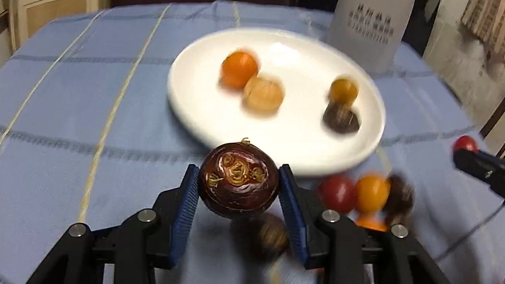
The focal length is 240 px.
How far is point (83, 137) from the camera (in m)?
0.21
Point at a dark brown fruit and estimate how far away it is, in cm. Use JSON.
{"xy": [238, 185], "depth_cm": 10.8}
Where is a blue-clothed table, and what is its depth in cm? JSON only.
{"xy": [49, 129], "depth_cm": 21.2}
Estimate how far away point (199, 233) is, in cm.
16.6
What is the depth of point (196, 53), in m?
0.30
